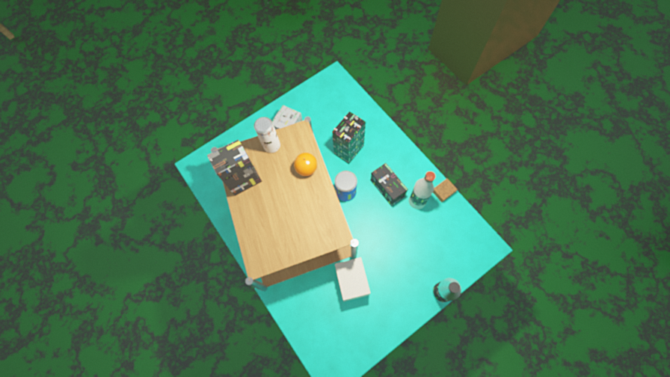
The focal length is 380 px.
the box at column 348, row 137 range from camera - 4.0 ft
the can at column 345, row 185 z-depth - 4.0 ft
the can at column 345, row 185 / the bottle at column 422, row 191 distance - 0.8 ft
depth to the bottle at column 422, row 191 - 3.8 ft
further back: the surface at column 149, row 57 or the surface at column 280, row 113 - The surface at column 149, row 57
